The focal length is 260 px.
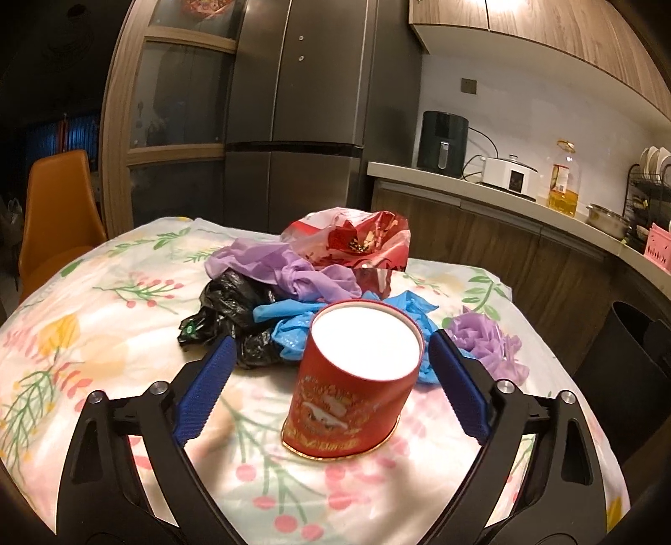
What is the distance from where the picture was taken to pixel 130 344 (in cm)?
16.1

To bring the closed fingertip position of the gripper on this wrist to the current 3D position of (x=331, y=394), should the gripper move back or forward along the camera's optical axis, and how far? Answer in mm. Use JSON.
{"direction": "back", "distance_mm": 35}

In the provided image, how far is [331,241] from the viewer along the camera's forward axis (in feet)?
0.761

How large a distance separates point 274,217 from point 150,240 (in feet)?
2.191

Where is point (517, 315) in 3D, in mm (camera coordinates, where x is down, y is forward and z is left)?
(73, 311, -283)

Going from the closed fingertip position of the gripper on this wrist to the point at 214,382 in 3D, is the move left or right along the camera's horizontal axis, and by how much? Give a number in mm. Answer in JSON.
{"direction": "left", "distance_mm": 46}

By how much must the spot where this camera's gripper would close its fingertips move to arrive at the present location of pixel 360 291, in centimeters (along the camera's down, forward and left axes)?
(-1.4, 9.0, -2.4)

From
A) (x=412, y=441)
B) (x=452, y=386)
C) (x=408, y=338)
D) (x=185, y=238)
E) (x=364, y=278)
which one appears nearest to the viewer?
(x=452, y=386)

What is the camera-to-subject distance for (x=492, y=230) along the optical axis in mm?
705

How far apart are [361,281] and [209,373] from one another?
0.555 feet

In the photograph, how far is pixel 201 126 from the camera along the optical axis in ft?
3.316

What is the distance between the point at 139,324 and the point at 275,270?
14.7 centimetres

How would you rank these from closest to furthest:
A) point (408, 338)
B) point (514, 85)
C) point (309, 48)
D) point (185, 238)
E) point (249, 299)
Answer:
point (408, 338) → point (249, 299) → point (185, 238) → point (309, 48) → point (514, 85)

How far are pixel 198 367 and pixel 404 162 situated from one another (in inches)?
50.22

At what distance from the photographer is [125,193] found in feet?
2.523

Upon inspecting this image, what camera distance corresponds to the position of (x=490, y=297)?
0.358 meters

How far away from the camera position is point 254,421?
5.38 inches

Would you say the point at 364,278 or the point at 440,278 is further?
the point at 440,278

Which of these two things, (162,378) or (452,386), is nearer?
(452,386)

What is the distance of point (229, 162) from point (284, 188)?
0.397 metres

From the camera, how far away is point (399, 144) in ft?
3.448

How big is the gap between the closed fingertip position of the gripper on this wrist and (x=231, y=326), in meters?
0.083

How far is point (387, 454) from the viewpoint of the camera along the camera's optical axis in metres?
0.125

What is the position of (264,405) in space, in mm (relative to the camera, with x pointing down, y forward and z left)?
(93, 150, 46)

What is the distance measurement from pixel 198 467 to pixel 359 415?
3.96 inches

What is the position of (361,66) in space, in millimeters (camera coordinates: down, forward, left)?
(-640, 626, -91)

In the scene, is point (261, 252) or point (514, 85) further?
point (514, 85)
